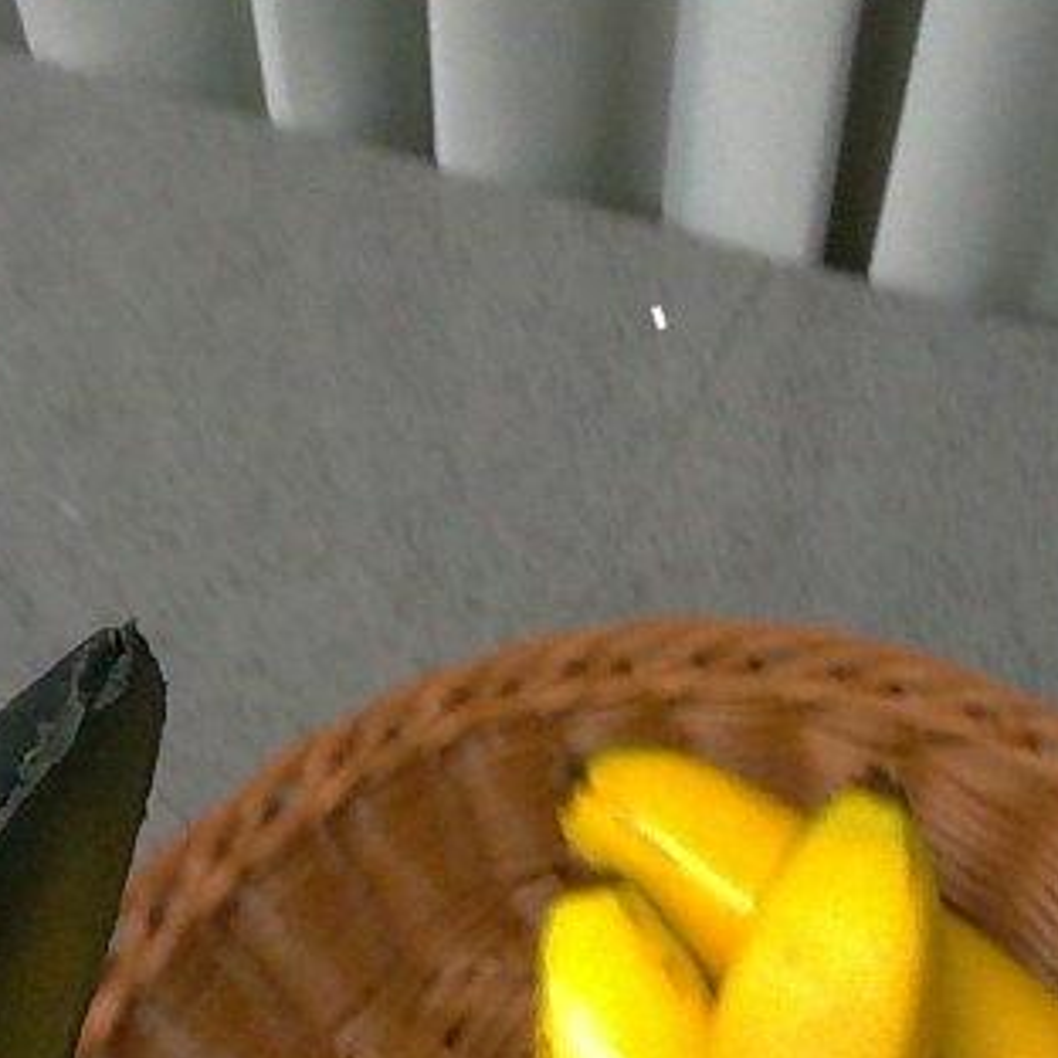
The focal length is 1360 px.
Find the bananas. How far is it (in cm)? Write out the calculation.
Position in the image: (808, 995)
Edges: (738, 956), (938, 1010)
Span in the image = √((938 − 738)² + (1010 − 956)²) = 207 px
Physical span ≈ 3.3 cm
Distance = focal length × physical span ÷ span in the image = 1360 × 3.3 ÷ 207 = 21.7 cm
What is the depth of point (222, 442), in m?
0.42
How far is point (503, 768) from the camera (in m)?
0.28
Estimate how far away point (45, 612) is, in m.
0.37
